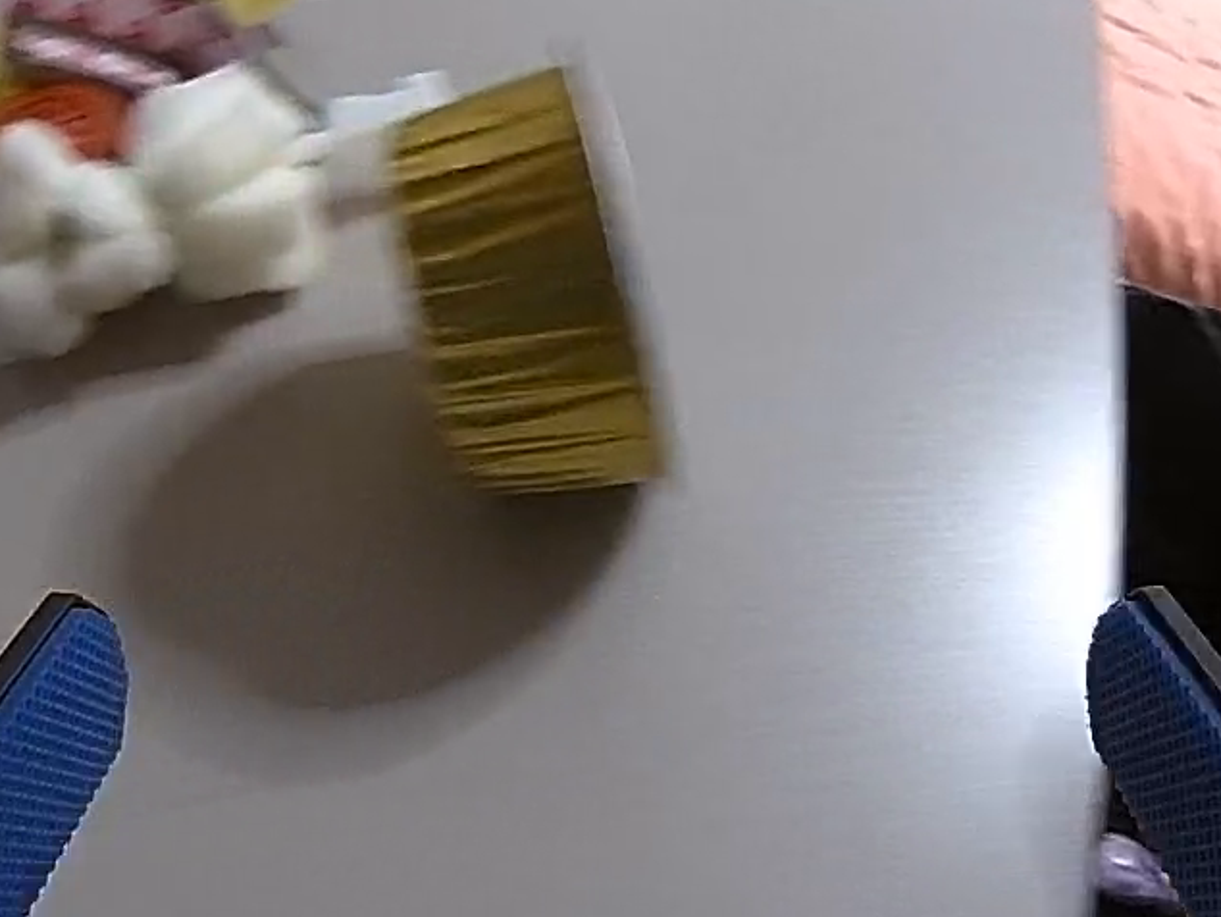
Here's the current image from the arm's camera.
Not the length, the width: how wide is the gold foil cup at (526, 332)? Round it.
Just about 3 centimetres.
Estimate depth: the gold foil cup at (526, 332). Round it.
Roughly 17 centimetres from the viewpoint.
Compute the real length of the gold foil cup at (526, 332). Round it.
6 centimetres or so.
